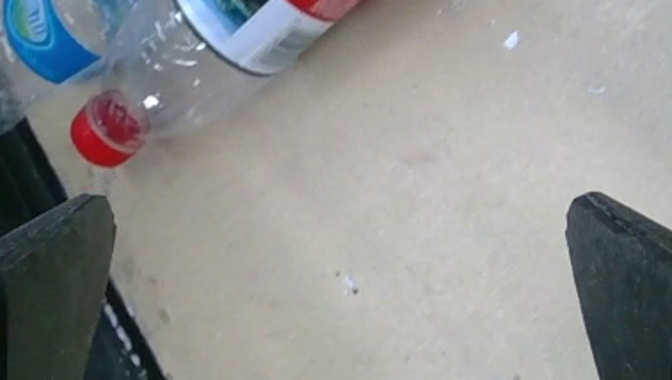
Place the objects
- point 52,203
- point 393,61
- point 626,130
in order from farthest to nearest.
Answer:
point 52,203 → point 393,61 → point 626,130

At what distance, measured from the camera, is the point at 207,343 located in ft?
1.202

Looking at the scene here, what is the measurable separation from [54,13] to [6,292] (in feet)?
0.923

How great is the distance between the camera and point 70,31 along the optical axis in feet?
1.168

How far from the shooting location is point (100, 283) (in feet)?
0.490

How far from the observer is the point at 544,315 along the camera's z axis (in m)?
0.269

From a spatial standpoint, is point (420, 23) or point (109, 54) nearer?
point (420, 23)

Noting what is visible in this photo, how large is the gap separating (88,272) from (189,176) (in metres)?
0.242

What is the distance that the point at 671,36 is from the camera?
244 mm

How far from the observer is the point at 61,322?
0.125m

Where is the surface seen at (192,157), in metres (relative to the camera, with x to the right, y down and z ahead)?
(-0.070, -0.017, 0.376)

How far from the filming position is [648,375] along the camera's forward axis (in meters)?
0.114

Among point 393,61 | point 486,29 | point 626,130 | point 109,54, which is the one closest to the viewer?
point 626,130

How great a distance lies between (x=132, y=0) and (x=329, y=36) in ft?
0.306

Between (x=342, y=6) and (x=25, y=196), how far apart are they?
25.4 cm

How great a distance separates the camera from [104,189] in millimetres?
417

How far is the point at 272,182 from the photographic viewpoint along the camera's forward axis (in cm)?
34.5

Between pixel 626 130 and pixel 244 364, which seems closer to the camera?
pixel 626 130

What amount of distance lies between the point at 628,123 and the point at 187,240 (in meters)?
0.215

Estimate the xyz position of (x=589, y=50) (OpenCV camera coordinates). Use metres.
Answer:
(0.087, -0.048, 0.261)

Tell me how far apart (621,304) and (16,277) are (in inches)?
3.59

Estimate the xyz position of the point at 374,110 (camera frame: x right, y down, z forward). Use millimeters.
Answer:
(16, -33, 314)

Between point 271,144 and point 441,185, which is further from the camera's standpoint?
point 271,144
